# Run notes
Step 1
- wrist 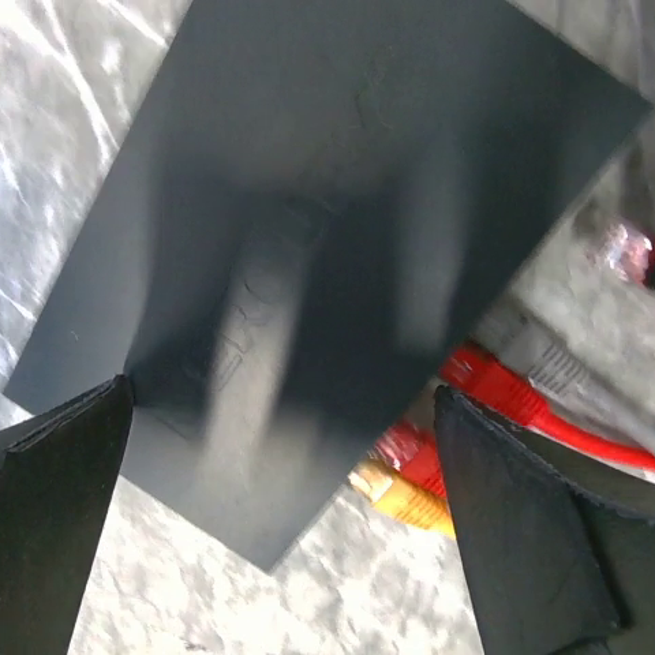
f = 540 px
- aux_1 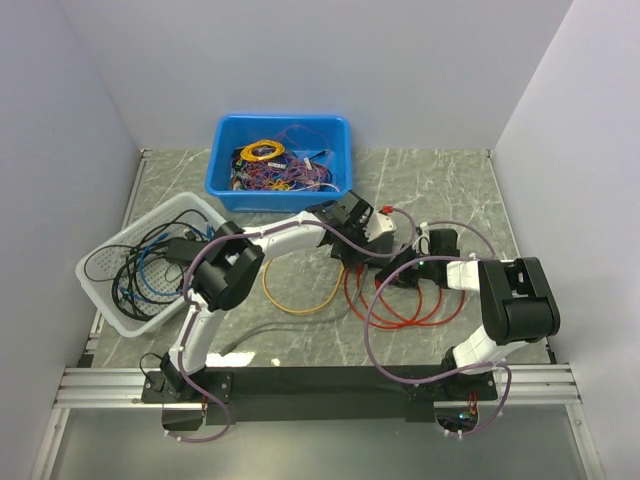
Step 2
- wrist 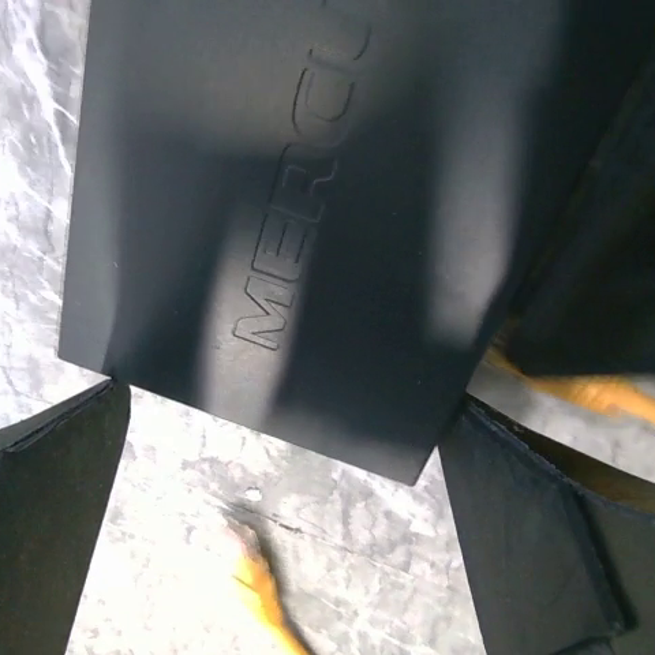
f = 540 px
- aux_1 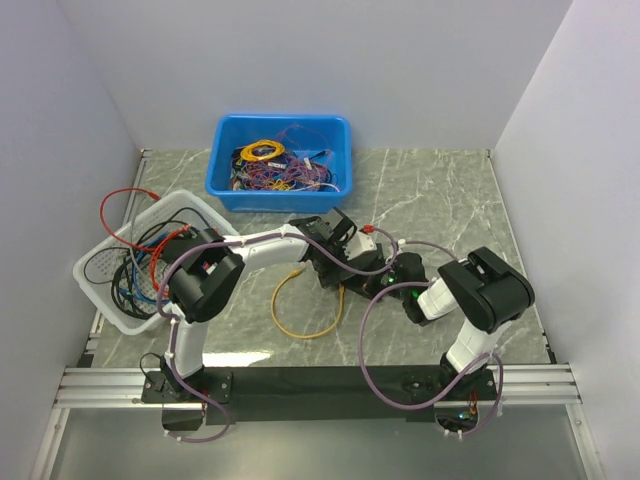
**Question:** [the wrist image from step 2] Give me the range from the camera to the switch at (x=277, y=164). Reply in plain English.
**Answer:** The camera sees the switch at (x=277, y=164) at a depth of 10.8 cm.

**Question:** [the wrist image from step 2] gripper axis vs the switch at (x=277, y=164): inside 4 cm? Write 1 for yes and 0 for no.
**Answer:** 0

